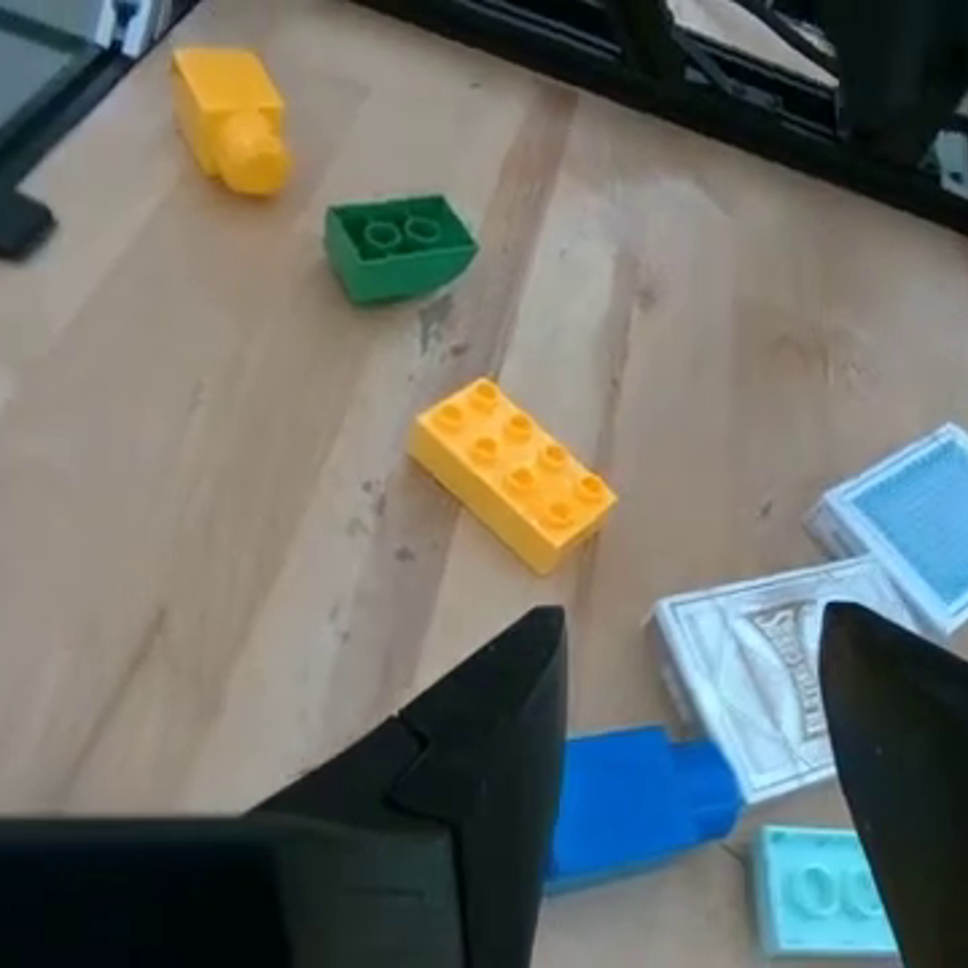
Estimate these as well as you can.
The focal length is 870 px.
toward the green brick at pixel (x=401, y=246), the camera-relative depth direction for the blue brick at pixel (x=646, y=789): farther
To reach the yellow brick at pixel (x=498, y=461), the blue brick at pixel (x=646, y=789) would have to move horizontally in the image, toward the left.
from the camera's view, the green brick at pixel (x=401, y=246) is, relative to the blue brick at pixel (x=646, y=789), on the left.
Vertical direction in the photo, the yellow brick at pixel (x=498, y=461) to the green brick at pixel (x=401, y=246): up.
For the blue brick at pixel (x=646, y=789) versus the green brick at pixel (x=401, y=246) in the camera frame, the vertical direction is down.
